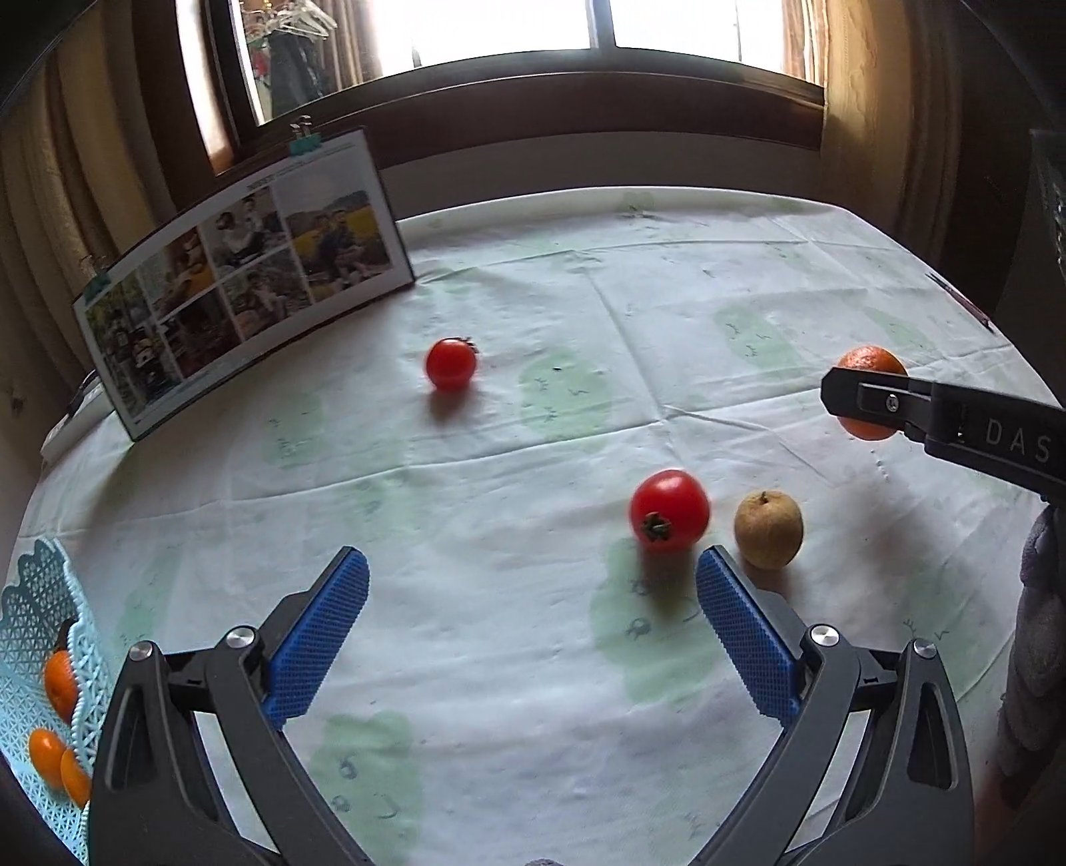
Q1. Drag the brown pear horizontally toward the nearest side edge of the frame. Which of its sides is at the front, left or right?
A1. right

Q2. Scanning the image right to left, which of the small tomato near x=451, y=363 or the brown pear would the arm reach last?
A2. the small tomato

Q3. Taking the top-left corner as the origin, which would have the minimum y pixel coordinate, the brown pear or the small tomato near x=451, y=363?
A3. the small tomato

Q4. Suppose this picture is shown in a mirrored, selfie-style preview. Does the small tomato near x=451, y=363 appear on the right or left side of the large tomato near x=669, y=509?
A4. right

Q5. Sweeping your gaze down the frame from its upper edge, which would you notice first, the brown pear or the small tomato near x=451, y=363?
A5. the small tomato

